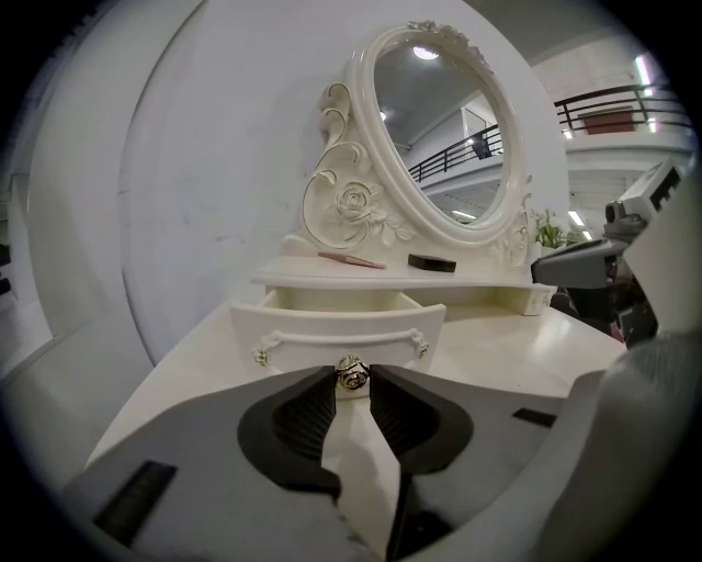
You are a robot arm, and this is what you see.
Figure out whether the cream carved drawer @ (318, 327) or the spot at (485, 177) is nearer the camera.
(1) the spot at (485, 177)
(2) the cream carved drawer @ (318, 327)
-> (2)
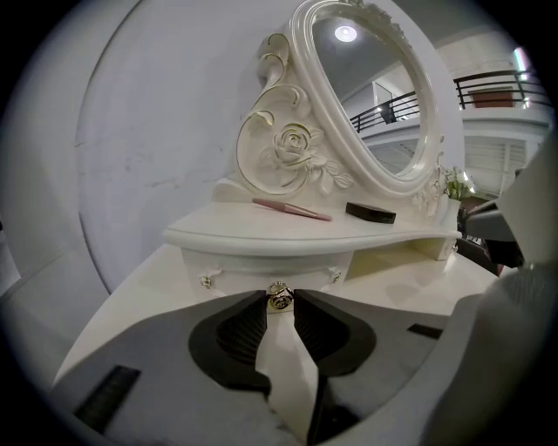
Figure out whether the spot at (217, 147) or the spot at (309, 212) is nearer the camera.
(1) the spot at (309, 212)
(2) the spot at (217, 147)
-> (1)
